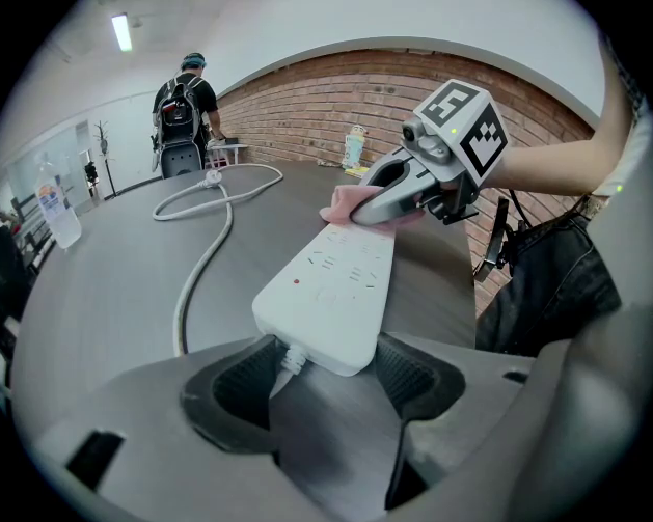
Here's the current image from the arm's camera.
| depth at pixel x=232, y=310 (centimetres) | 12 |
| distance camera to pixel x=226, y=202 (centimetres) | 25 |
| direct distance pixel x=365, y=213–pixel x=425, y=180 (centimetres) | 7 |
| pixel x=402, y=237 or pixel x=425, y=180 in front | pixel x=425, y=180 |
